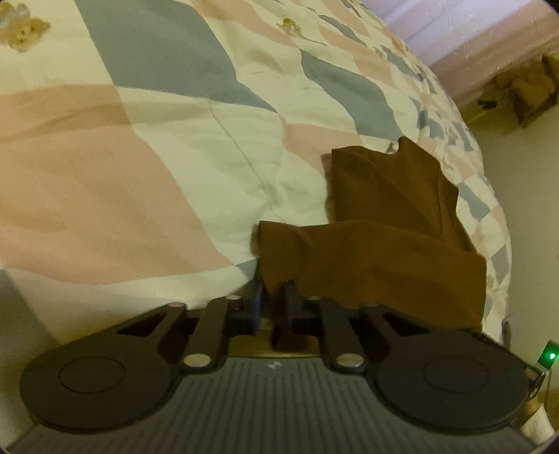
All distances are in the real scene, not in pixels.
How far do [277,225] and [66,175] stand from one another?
0.123 m

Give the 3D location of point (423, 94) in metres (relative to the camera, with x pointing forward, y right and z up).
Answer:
(0.569, 0.409, 0.357)

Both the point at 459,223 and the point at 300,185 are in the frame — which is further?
the point at 459,223

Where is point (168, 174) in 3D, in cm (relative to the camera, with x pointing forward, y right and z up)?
(12.8, -5.7, 2.6)

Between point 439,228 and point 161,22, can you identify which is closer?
point 161,22

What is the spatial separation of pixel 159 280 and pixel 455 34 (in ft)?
6.272

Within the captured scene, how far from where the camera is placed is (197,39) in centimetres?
16.3

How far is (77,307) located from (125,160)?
75mm

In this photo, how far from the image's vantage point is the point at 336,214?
0.207 meters

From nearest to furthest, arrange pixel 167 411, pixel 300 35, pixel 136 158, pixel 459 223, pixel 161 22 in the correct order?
pixel 167 411
pixel 136 158
pixel 161 22
pixel 300 35
pixel 459 223

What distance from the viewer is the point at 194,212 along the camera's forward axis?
13.2 cm

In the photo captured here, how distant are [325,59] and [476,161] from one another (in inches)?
35.22

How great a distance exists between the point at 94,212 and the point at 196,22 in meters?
0.184

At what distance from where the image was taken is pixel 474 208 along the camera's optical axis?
50.6 cm

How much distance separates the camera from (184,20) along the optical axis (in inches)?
6.21

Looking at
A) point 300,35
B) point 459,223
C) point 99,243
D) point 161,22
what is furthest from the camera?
point 459,223

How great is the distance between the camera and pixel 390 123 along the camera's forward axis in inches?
12.94

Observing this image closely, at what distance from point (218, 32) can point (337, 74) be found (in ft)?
0.572

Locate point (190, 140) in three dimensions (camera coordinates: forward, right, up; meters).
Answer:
(0.142, -0.051, 0.049)

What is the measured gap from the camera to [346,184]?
0.687 ft

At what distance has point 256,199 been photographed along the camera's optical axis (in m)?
0.164

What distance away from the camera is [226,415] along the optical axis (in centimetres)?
4.1
